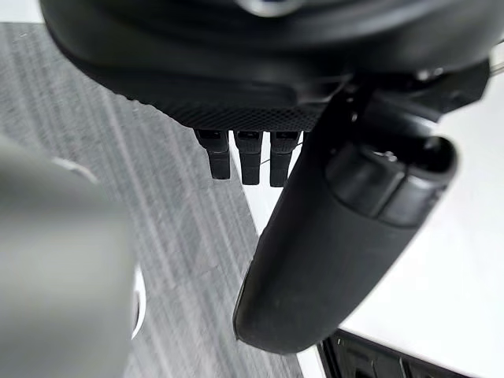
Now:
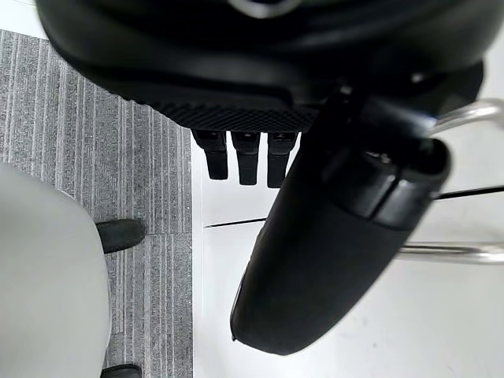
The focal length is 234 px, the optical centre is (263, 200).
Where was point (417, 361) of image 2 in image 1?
[482, 143]
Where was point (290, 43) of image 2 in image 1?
on the gripper
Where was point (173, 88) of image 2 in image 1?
on the gripper
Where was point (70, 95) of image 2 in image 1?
hidden
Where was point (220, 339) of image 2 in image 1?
hidden
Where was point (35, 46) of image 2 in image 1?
hidden
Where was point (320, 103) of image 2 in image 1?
on the gripper
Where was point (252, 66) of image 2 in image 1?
on the gripper
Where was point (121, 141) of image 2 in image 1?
hidden
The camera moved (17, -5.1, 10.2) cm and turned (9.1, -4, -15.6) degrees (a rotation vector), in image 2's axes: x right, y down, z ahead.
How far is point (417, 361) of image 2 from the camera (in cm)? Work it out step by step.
Match in image 1: (482, 143)
Lens distortion: small
Without the rotation = (482, 143) rotated by (-9.1, 4, 15.6) degrees = (516, 245)
Parallax in y = 245 - 361 = -116 px
Pixels from centre = 245 - 200 = 45 px
Depth = (focal length * move down - pixels from centre * move ahead) / parallax = (234 * (-5.1) - 45 * 10.2) / (-116) = (-1193.4 - 459) / (-116) = -1652.4 / (-116) = 14.2 cm
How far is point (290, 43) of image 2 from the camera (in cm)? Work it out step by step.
Match in image 1: it moves with the camera, so can't triangulate
Depth by eye ≈ 4.0 cm
